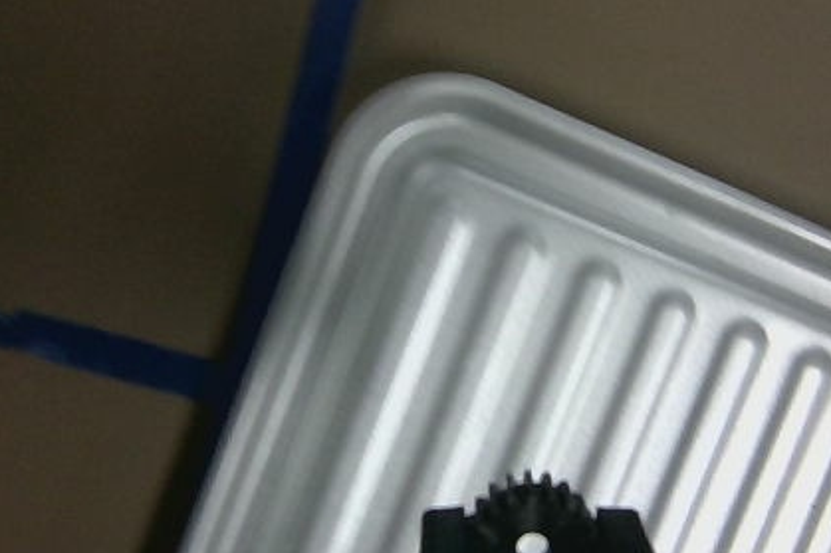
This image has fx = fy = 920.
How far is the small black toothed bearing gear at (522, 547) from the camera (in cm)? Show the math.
Real size ≈ 2.0 cm
Endpoints: (469, 547), (593, 547)
Apparent size = 593 - 469 = 124 px
Depth = focal length × real size / apparent size = 920 × 2.0 / 124 = 14.8 cm
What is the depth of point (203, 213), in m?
0.210
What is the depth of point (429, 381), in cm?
22.0
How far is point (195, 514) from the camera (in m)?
0.214
